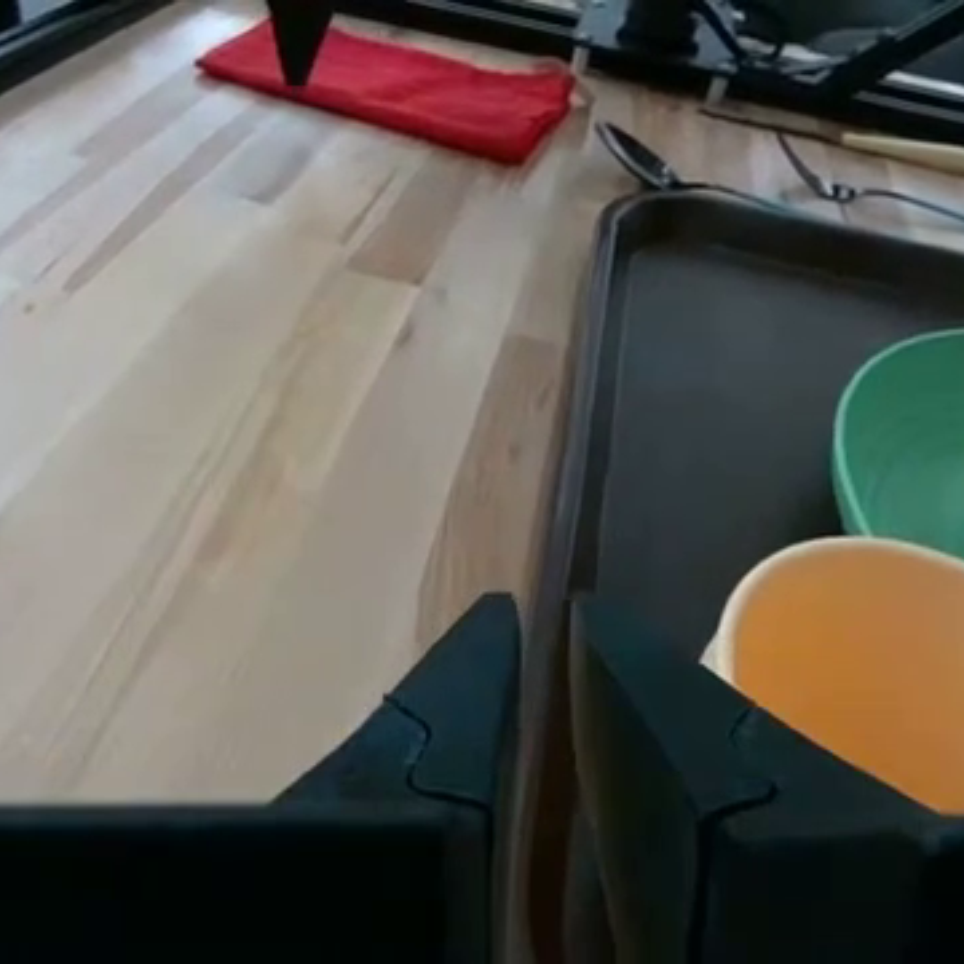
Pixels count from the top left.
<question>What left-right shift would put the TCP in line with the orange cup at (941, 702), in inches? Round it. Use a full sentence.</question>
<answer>The sideways correction needed to align the end effector with the orange cup at (941, 702) is 4 inches right.</answer>
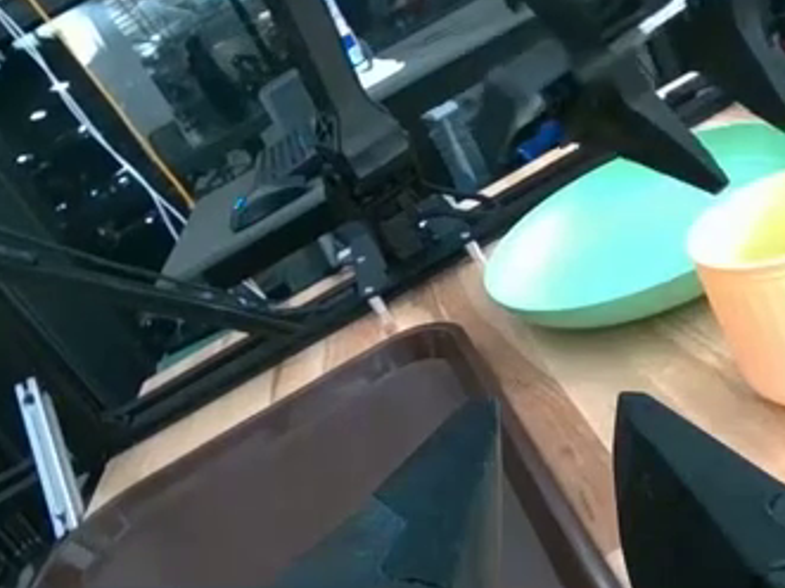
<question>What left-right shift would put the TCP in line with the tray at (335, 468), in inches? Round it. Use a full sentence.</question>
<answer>The sideways correction needed to align the end effector with the tray at (335, 468) is 4 inches left.</answer>
